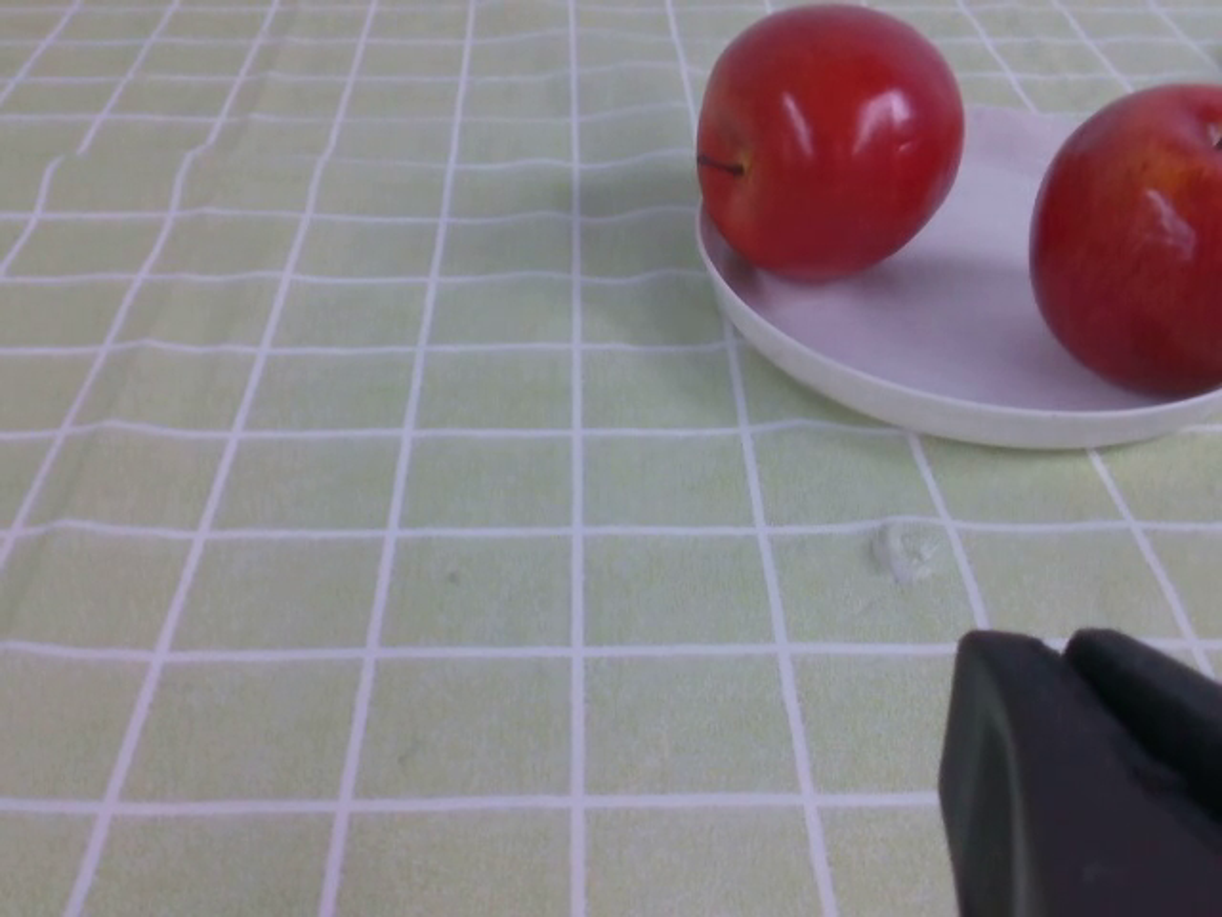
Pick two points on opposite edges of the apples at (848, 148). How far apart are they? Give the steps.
True size ≈ 7.9 cm
Edge pixels: (701, 111), (955, 175)
Size in the image = √((955 − 701)² + (175 − 111)²) = 262 px
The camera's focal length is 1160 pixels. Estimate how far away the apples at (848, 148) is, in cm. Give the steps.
Distance = focal length × true size ÷ size in the image = 1160 × 7.9 ÷ 262 = 35.0 cm
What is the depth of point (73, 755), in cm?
24.6
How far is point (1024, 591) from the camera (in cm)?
28.3
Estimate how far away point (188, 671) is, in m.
0.262
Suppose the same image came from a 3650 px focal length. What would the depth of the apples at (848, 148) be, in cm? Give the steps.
Distance = focal length × true size ÷ size in the image = 3650 × 7.9 ÷ 262 = 110.1 cm
